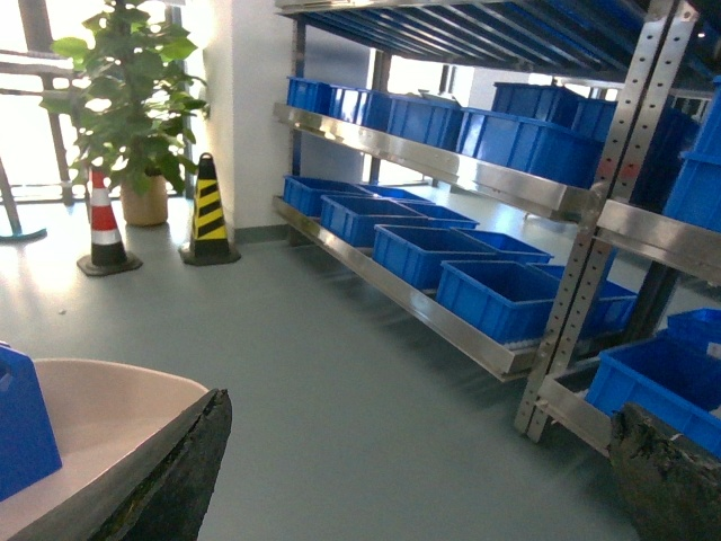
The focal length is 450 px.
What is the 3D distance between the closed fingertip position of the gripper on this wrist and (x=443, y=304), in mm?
1649

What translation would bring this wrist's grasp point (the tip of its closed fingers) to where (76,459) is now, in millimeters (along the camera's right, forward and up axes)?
(-194, 182, -91)

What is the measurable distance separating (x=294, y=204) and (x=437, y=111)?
1243mm

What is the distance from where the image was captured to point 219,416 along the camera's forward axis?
9.5 cm

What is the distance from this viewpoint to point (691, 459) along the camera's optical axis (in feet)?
0.354

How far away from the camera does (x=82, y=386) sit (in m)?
0.302

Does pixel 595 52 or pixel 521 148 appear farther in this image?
pixel 595 52

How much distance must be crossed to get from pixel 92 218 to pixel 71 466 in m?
2.460

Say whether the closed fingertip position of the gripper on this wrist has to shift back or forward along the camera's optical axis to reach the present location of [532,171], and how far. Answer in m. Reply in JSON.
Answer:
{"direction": "forward", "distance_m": 1.205}

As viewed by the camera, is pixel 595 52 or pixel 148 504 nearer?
pixel 148 504

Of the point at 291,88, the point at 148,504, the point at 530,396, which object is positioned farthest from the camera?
the point at 291,88

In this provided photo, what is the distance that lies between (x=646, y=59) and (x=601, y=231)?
43.8 cm

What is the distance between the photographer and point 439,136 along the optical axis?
5.273ft

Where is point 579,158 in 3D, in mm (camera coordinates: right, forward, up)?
(648, 1384, 372)

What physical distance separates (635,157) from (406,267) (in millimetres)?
935

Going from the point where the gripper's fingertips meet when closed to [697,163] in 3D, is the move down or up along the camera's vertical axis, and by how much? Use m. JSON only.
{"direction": "up", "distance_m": 0.280}

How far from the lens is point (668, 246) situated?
1.039m

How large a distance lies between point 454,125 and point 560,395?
95.2 centimetres

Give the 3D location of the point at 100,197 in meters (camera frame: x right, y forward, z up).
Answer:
(-1.405, 2.346, 0.426)

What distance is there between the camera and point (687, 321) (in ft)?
5.097

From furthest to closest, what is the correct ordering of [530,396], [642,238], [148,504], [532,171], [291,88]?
[291,88] → [530,396] → [532,171] → [642,238] → [148,504]

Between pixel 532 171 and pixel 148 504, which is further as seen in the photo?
pixel 532 171

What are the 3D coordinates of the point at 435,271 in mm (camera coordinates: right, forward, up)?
(270, 1842, 33)

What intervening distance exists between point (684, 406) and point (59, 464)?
4.143 feet

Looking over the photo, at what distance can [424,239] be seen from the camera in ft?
7.168

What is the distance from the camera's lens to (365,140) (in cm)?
194.5

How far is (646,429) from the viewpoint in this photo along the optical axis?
0.389 ft
